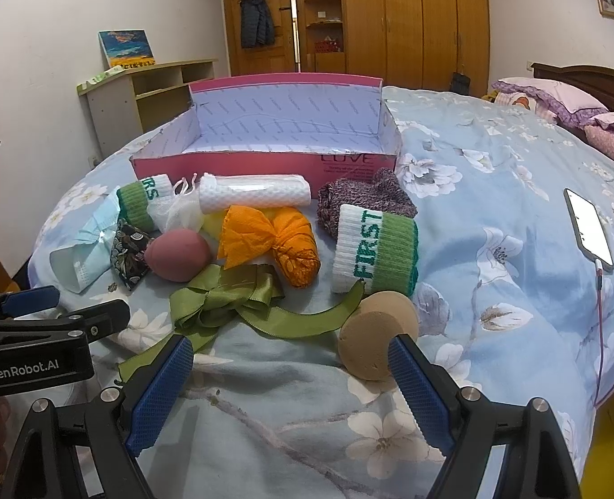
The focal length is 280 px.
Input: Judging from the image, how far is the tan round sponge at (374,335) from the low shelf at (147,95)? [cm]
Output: 164.5 centimeters
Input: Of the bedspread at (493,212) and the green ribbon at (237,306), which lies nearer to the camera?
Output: the green ribbon
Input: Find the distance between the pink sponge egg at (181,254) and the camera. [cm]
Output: 17.4 centimeters
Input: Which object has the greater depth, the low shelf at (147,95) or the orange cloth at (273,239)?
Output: the low shelf
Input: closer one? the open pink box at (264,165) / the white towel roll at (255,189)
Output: the white towel roll
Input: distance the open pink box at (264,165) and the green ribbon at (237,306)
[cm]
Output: 13.3 centimeters
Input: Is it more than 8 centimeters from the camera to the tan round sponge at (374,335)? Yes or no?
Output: yes
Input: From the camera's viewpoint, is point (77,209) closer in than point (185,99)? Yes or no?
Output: yes
